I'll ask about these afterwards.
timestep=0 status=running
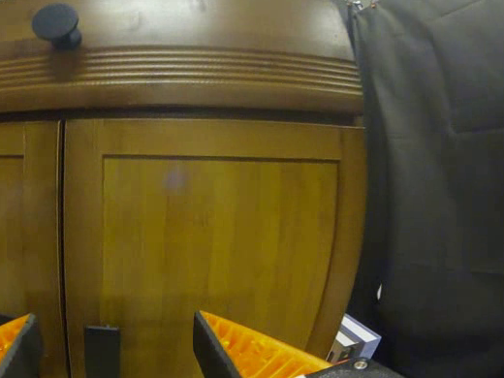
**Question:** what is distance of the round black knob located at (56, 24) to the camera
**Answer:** 6.9 inches

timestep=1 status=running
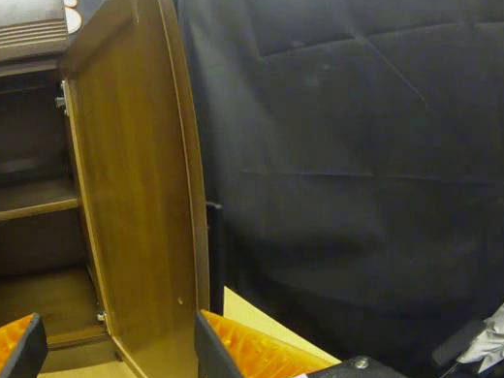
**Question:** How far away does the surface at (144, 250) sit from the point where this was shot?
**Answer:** 9.3 inches

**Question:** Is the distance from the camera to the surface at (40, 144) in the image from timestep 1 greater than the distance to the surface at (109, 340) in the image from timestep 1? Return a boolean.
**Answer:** true

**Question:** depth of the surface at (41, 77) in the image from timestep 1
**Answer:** 15.4 inches

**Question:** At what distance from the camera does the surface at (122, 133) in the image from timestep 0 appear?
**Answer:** 9.0 inches

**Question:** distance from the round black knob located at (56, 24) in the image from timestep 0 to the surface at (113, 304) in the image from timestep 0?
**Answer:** 11.0 inches

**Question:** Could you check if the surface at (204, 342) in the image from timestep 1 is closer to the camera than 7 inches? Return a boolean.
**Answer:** true

